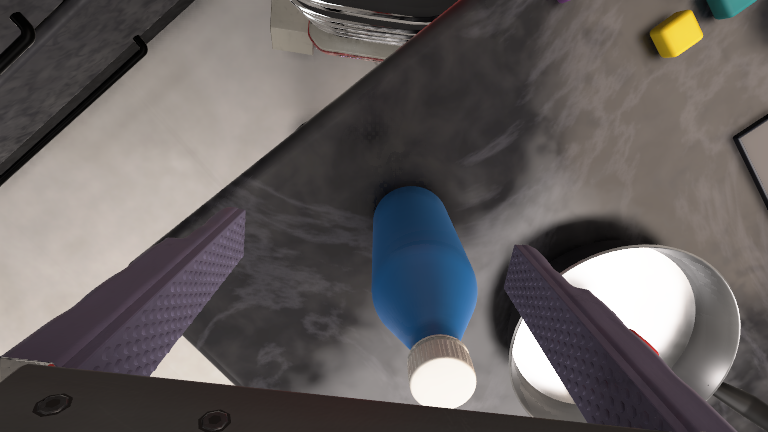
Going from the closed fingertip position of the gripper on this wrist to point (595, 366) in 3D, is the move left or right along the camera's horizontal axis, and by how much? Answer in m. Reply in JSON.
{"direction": "right", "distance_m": 0.066}

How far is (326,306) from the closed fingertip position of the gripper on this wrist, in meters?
0.247

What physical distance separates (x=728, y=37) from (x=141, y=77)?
1.336m

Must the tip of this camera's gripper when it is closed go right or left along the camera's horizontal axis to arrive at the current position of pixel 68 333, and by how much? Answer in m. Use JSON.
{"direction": "left", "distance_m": 0.069}

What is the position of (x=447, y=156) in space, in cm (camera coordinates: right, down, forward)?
(5.8, -5.4, 39.2)

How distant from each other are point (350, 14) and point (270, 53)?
0.635 metres

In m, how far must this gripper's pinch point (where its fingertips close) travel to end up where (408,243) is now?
0.070

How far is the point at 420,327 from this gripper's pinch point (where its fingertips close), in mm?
52

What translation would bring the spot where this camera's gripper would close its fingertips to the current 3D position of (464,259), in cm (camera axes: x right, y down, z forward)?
(5.4, 1.1, 6.6)

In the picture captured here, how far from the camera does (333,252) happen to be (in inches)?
16.47

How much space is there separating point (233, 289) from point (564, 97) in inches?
14.18

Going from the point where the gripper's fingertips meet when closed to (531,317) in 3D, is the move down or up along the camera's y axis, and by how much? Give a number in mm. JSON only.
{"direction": "down", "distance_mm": 25}

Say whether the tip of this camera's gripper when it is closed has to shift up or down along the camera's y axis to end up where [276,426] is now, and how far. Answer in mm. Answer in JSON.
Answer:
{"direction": "down", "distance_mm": 16}

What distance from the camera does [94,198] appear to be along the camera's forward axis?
4.377 feet

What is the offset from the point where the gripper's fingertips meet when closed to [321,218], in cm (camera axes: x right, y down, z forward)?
(-5.7, -1.4, 20.0)

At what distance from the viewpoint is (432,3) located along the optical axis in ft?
2.105

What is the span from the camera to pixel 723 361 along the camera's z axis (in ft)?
1.378

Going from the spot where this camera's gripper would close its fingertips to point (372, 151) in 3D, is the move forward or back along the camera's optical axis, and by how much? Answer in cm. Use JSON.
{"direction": "forward", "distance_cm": 18.2}

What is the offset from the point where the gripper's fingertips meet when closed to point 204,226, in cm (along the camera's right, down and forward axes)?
(-6.9, -1.2, -3.6)

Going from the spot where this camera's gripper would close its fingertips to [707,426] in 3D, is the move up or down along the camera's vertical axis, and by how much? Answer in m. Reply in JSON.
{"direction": "down", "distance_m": 0.031}
